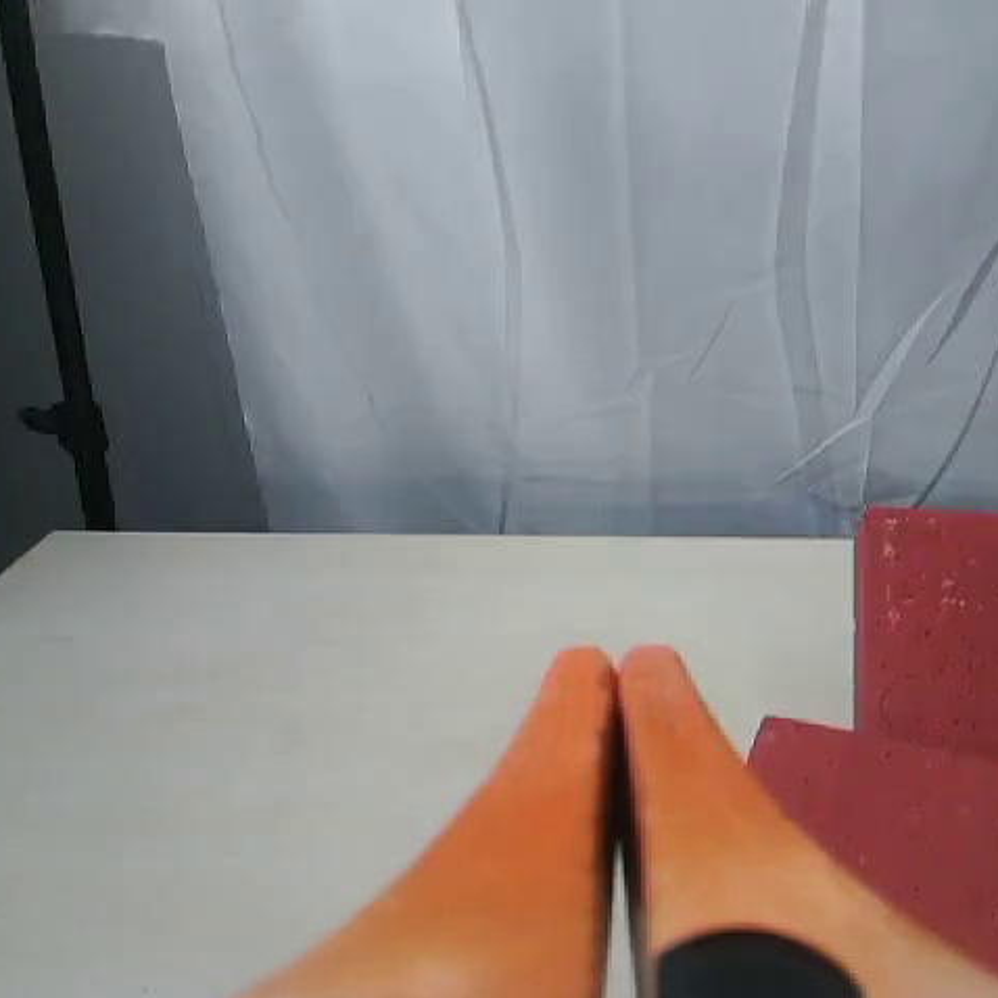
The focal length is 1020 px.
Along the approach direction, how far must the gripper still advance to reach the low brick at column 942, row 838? I'd say 20.4 cm.
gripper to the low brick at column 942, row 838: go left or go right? That's right.
